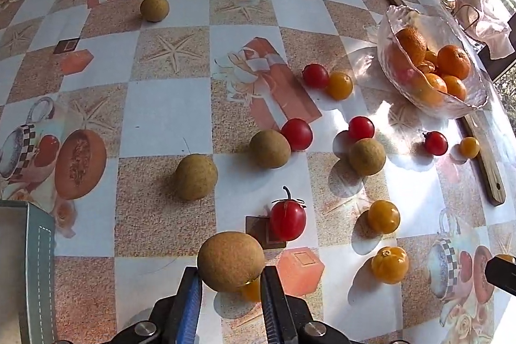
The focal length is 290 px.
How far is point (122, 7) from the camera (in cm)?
22.7
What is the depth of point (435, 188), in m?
0.193
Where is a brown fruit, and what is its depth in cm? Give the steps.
Position in the image: (229, 260)
Edges: (203, 281), (255, 239)
Apparent size = sqrt((255 - 203)**2 + (281 - 239)**2) = 67 px
Real size ~ 2.7 cm
Depth = focal length * real size / apparent size = 290 * 2.7 / 67 = 11.7 cm
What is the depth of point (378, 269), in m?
0.159
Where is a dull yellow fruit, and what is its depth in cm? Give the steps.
Position in the image: (196, 174)
Edges: (195, 153), (195, 199)
Apparent size = 199 - 153 = 46 px
Real size ~ 2.6 cm
Depth = focal length * real size / apparent size = 290 * 2.6 / 46 = 16.4 cm
